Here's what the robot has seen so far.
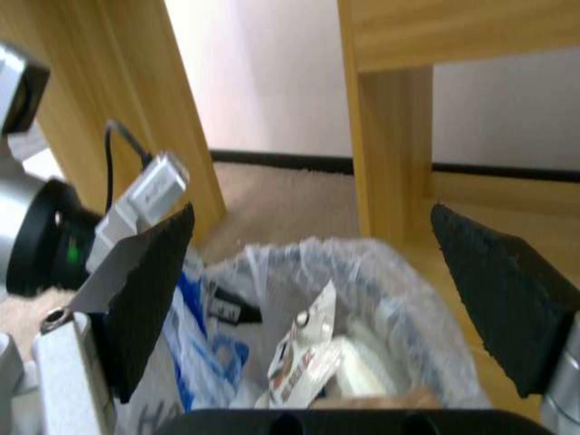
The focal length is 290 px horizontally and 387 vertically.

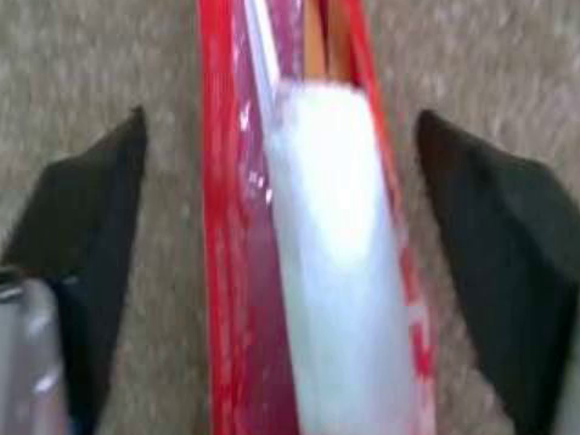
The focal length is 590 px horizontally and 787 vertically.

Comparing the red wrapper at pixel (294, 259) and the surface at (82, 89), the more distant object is the surface at (82, 89).
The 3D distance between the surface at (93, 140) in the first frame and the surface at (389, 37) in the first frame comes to 738 mm.
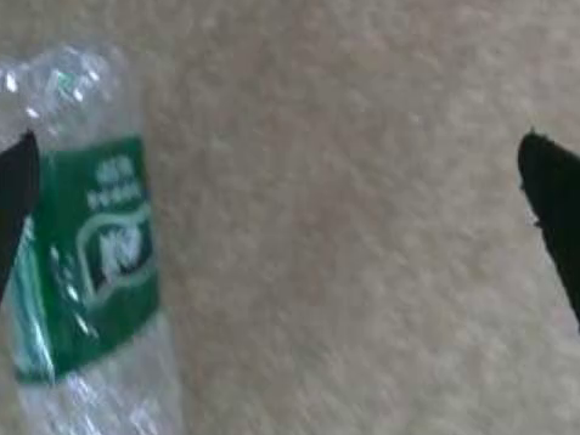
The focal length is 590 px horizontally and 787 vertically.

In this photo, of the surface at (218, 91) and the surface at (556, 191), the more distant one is the surface at (218, 91).
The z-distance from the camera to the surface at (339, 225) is 293 mm.
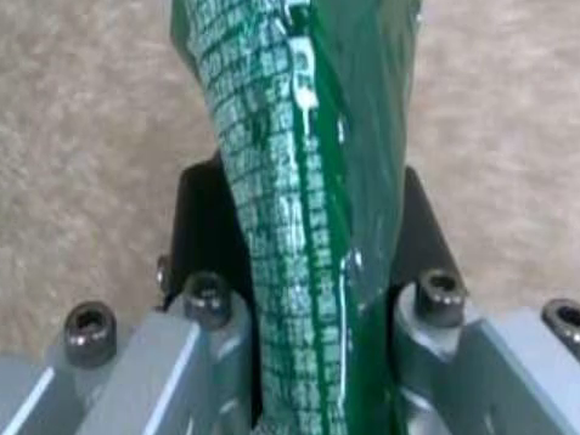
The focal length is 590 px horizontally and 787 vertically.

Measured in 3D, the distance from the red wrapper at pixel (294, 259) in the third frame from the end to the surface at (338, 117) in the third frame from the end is 23 mm.
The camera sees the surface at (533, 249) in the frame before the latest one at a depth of 308 mm.
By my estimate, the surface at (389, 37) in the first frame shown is 328 mm from the camera.
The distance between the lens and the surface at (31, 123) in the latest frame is 258 mm.
